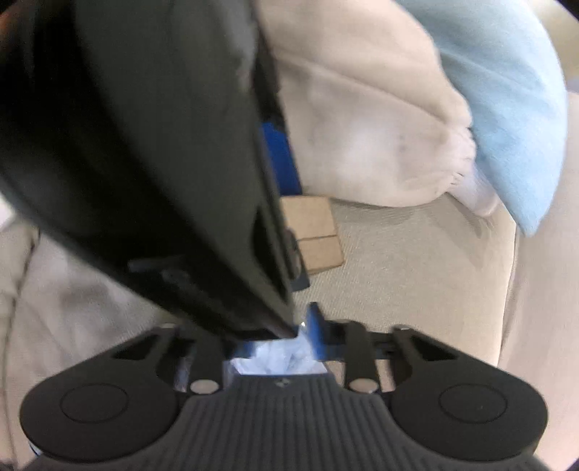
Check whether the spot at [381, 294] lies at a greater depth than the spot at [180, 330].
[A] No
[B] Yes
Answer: B
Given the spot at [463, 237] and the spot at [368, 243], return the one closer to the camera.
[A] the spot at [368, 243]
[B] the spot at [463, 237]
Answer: A
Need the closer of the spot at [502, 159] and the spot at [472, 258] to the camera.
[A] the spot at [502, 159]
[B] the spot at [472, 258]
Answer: A
